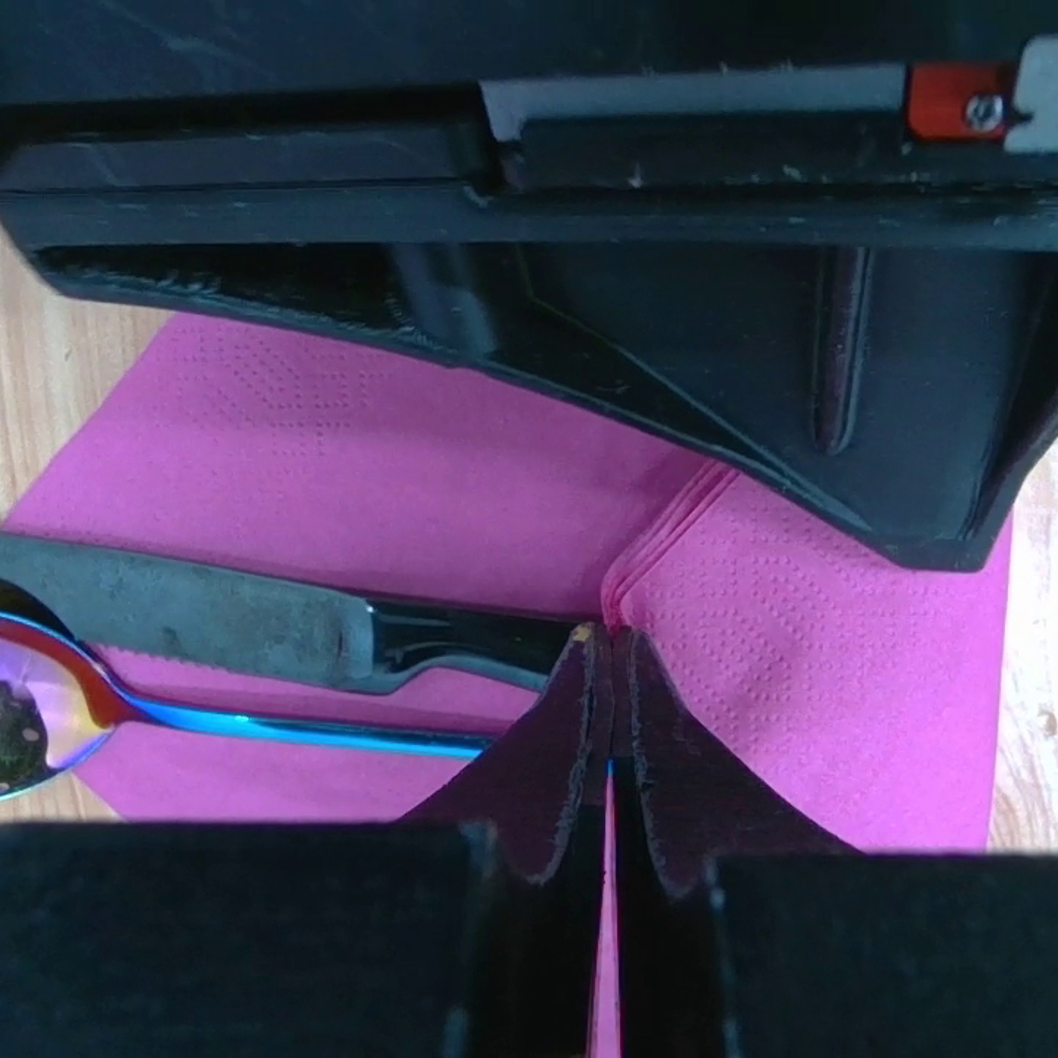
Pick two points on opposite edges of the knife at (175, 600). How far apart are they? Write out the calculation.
Actual span ≈ 1.9 cm
Edges: (167, 658), (182, 560)
Span in pixels = √((182 − 167)² + (658 − 560)²) = 99 px
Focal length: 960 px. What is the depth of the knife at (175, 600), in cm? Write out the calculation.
Distance = focal length × actual span ÷ span in pixels = 960 × 1.9 ÷ 99 = 18.4 cm
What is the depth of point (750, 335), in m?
0.10
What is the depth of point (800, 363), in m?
0.11
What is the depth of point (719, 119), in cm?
6.4
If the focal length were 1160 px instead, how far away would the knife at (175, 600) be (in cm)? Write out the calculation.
Distance = focal length × actual span ÷ span in pixels = 1160 × 1.9 ÷ 99 = 22.3 cm
